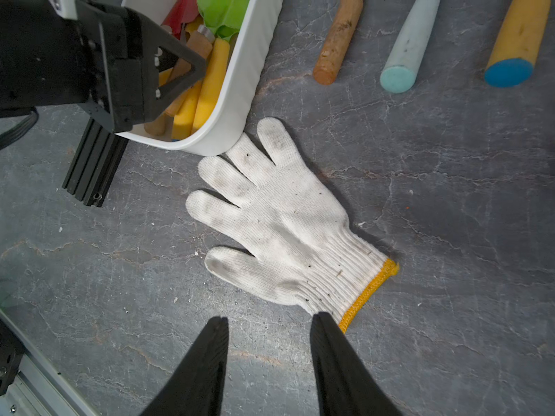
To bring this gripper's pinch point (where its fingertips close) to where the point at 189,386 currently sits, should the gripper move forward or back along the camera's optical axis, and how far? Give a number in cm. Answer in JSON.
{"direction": "back", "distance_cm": 3.2}

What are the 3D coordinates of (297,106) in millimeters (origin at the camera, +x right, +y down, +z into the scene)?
(20, -99, 241)

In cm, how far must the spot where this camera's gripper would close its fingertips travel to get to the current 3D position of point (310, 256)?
12.0

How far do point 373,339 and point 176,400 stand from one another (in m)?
0.187

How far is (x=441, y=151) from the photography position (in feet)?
0.658

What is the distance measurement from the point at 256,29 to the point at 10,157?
488mm

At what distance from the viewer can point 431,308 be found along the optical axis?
194 millimetres

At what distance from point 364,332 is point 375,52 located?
24.0cm

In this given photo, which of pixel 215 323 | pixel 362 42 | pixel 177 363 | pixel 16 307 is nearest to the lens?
pixel 215 323

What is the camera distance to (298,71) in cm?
24.4

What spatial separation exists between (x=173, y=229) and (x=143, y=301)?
8.9 centimetres

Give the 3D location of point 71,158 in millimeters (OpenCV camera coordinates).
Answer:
(-313, -70, 339)

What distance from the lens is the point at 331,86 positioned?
0.233m

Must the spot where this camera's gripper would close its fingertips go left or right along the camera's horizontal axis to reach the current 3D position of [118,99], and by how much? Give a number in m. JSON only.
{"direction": "left", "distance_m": 0.102}

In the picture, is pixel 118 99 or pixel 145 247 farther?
pixel 145 247

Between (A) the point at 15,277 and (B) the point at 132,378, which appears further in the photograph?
(A) the point at 15,277

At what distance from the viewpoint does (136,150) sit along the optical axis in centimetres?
30.2

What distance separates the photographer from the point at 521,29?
16.7 cm

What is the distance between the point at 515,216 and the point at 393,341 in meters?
0.129

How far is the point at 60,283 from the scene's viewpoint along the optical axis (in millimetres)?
320

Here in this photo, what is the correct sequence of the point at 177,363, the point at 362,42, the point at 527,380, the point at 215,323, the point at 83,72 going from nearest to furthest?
1. the point at 215,323
2. the point at 83,72
3. the point at 527,380
4. the point at 362,42
5. the point at 177,363

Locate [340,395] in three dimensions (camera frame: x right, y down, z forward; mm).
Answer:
(18, 51, 71)

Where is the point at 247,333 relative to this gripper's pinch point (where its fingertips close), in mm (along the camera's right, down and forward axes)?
(-28, 68, 138)

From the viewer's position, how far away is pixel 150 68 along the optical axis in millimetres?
162

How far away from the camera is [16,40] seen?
11.6 cm

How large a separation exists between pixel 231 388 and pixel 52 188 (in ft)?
1.235

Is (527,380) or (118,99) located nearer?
(118,99)
